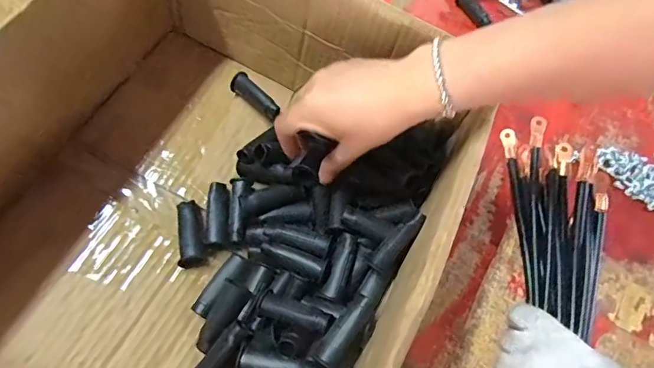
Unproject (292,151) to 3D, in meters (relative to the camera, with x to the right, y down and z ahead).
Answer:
(-0.030, -0.028, 0.390)

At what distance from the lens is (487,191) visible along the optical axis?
19.87 inches

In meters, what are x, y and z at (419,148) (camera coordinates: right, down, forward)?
(0.086, -0.033, 0.422)

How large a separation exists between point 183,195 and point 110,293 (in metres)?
0.106

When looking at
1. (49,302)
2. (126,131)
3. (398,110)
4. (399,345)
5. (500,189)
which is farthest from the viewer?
(500,189)

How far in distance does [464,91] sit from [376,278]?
0.583 ft

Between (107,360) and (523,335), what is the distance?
1.129 feet

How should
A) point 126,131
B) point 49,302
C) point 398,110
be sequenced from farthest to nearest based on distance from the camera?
point 126,131 → point 49,302 → point 398,110

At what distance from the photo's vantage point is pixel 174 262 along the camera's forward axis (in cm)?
40.8

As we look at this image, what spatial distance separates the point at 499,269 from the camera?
1.523ft

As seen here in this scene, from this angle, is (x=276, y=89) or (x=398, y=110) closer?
(x=398, y=110)

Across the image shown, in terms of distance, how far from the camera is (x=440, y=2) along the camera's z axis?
0.633m

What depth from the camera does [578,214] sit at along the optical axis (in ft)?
1.377

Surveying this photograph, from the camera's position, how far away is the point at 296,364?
34.8 cm

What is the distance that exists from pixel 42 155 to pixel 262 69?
0.229m

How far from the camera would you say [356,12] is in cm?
37.6

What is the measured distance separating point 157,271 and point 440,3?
505mm

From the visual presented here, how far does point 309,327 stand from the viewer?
13.87 inches

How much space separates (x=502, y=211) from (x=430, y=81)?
24.0 cm

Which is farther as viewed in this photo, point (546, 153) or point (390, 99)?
point (546, 153)

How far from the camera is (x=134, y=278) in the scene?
0.399m

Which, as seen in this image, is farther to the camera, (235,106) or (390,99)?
(235,106)

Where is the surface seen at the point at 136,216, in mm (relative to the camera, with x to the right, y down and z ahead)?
(-176, 30, 419)
